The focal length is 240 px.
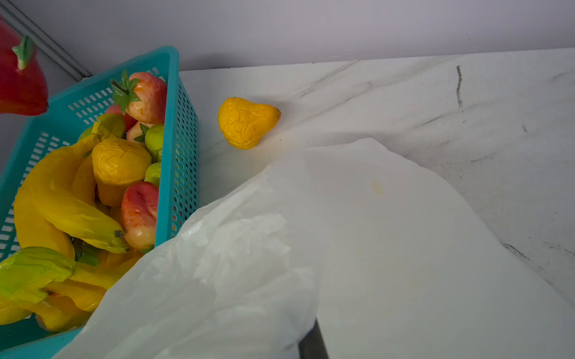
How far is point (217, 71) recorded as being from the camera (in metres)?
0.481

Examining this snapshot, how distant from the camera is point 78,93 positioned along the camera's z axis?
387 millimetres

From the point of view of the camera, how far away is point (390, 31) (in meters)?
0.359

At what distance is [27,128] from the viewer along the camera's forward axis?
0.371 metres

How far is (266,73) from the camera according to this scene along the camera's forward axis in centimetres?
43.4

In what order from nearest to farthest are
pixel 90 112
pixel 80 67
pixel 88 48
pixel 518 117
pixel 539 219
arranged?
pixel 539 219 < pixel 518 117 < pixel 90 112 < pixel 88 48 < pixel 80 67

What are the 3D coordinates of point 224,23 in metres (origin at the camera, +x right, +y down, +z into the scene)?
(-0.109, -0.257, 0.424)

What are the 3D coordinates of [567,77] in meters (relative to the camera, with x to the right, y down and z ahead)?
(0.343, -0.117, 0.278)

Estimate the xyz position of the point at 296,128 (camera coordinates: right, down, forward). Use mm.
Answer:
(14, -73, 360)

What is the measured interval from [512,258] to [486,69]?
0.784 ft

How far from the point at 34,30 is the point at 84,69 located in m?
0.106

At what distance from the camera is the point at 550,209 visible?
22.6cm

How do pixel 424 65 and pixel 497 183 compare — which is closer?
pixel 497 183

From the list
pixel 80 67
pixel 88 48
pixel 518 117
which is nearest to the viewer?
pixel 518 117

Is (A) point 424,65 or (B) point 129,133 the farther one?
(B) point 129,133

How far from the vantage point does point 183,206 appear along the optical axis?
28.2cm

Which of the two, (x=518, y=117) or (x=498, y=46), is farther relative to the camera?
(x=498, y=46)

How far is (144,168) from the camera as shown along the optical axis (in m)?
0.322

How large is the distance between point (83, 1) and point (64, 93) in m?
0.206

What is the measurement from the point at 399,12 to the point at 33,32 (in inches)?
30.29

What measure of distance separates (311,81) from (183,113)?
20.5 cm

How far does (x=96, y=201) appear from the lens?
0.343 m

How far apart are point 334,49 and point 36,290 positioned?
1.503 ft
